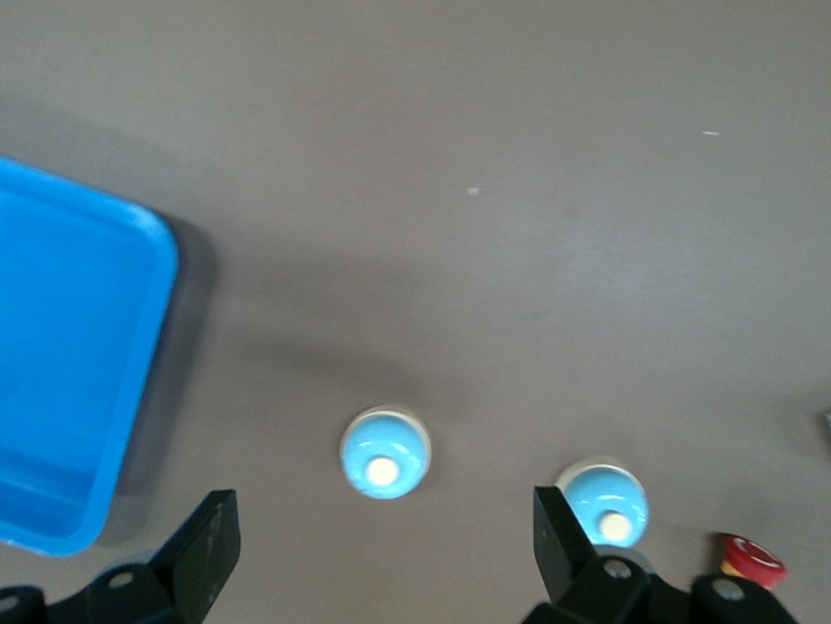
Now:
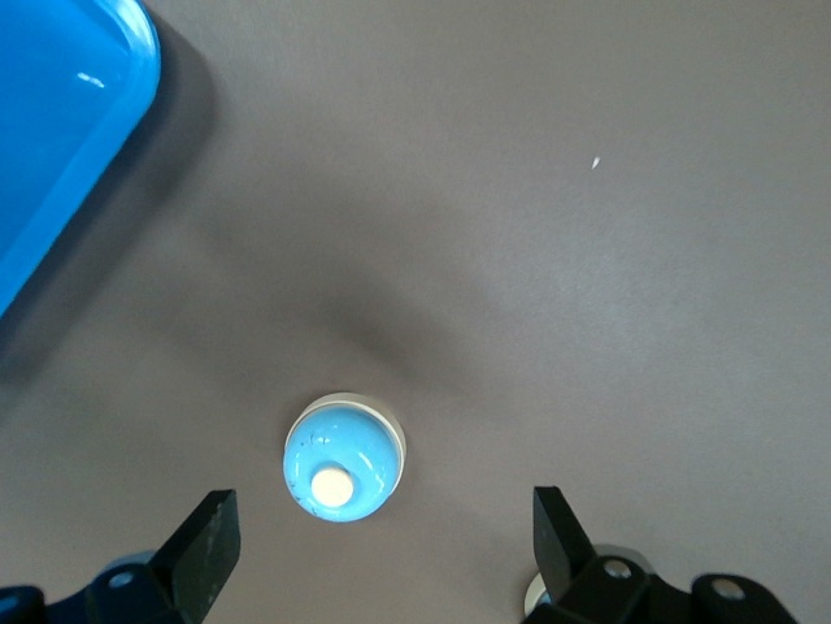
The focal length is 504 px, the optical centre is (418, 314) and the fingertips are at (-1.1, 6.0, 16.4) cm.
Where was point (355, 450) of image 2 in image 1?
[391, 443]
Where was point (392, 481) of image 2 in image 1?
[424, 456]
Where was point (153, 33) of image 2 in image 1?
[165, 226]
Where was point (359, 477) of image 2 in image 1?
[399, 460]
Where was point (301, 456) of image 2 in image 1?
[354, 458]
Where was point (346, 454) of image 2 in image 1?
[384, 447]
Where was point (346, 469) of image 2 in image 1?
[388, 457]
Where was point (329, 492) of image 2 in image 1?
[380, 475]
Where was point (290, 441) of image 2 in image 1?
[343, 450]
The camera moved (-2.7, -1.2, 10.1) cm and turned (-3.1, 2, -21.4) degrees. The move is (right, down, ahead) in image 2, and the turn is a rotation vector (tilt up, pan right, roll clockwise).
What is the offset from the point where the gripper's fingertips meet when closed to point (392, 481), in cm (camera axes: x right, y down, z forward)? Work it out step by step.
Same point in image 1: (424, 456)
Lens distortion: small
With the camera's turn undone = (424, 456) rotated by (3.1, -2, 21.4) degrees = (360, 417)
Disparity in y = 417 − 481 = -64 px
Pixels from centre = 417 − 314 = 103 px
Depth = (focal length × move down − pixels from centre × move ahead) / disparity = (504 × (-1.2) − 103 × 10.1) / (-64) = (-604.8 − 1040.3) / (-64) = -1645.1 / (-64) = 25.7 cm
Right of the camera = (x − centre x) × depth / focal length = (392 − 418) × 25.7 / 504 = -1.3 cm
Down from the camera = (y − centre y) × depth / focal length = (481 − 314) × 25.7 / 504 = 8.5 cm
Offset = (right, down, depth) − fingertips = (-1.3, 8.5, 25.7) − (-1.1, 6.0, 16.4) = (-0.2, 2.5, 9.3) cm
Would the fingertips close on that exact spot? no
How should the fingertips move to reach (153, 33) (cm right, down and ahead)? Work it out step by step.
Same point in image 1: (165, 226)
Lens distortion: small
With the camera's turn undone = (165, 226) rotated by (3.1, -2, 21.4) degrees = (195, 104)
Disparity in y = 104 − 33 = 71 px
Pixels from centre = 104 − 314 = -210 px
Depth = (focal length × move down − pixels from centre × move ahead) / disparity = (504 × (-1.2) − (-210) × 10.1) / 71 = (-604.8 − (-2121)) / 71 = 1516.2 / 71 = 21.4 cm
Right of the camera ≈ -11.4 cm
Down from the camera ≈ -12.1 cm
Offset = (right, down, depth) − fingertips = (-11.4, -12.1, 21.4) − (-1.1, 6.0, 16.4) = (-10.3, -18.1, 5.0) cm
Would the fingertips close on that exact spot? no
